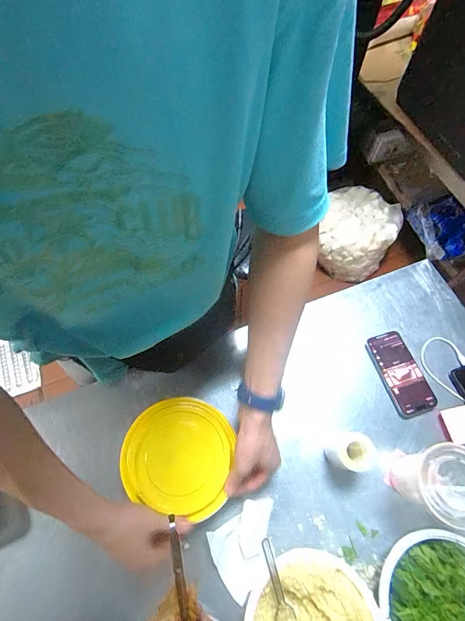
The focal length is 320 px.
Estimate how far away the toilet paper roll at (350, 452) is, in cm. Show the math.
Edges: (323, 452), (376, 452)
Physical size parallel to the image plane ≈ 8.0 cm
Size in the image = 376 - 323 = 53 px
Depth = focal length × physical size / size in the image = 320 × 8.0 / 53 = 48.3 cm
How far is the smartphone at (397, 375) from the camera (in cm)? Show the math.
Edges: (380, 335), (421, 414)
Physical size parallel to the image plane ≈ 15.9 cm
Size in the image = √((421 - 380)² + (414 - 335)²) = 89 px
Depth = focal length × physical size / size in the image = 320 × 15.9 / 89 = 57.2 cm
